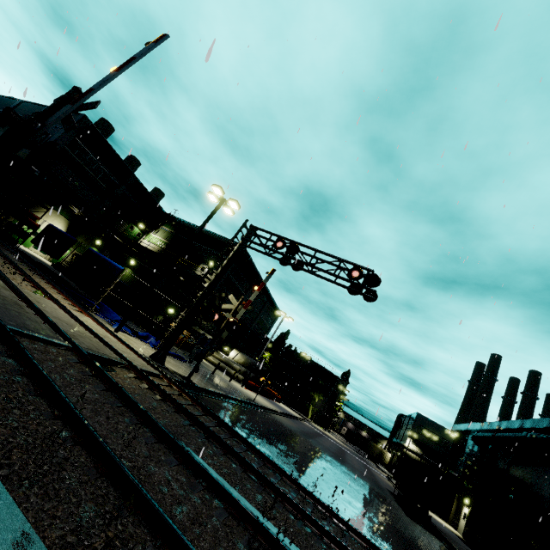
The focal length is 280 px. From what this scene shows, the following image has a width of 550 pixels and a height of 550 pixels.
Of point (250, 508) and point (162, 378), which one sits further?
point (162, 378)

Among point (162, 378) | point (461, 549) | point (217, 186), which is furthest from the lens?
point (461, 549)

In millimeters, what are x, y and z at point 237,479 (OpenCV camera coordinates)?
(-933, 5115, 6863)

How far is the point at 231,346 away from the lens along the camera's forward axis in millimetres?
45500

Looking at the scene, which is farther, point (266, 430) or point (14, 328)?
point (266, 430)

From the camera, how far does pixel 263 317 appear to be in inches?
2051

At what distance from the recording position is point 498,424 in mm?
26297

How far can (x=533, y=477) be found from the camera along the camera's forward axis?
20750 mm

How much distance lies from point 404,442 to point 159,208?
75.6m

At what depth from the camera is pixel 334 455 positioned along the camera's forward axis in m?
26.7

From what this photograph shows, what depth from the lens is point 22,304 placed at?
880 cm

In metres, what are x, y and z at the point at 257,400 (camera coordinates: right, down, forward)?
(-1.82, 12.89, 28.36)

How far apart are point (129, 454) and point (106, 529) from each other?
1.83 metres

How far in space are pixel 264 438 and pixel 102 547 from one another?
12.4 m

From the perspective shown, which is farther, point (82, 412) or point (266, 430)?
point (266, 430)

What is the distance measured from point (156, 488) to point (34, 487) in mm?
1826

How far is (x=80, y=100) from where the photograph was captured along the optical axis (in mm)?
5836

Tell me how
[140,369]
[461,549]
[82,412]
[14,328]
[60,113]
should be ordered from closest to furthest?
[82,412] → [60,113] → [14,328] → [140,369] → [461,549]

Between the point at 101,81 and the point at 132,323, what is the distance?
22.9 m

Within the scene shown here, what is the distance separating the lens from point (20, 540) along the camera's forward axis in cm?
261

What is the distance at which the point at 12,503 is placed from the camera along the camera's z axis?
290 cm

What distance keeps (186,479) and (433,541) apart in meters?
19.3

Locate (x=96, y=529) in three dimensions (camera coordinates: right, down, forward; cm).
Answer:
(-202, 288, 311)
